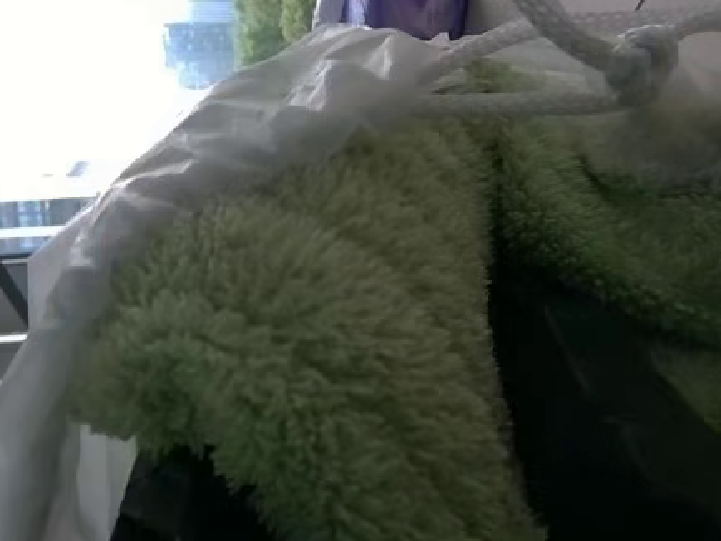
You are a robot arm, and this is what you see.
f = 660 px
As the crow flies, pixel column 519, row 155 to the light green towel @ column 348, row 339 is 3 cm.
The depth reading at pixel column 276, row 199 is 6 cm.
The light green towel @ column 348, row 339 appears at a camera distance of 6 cm.
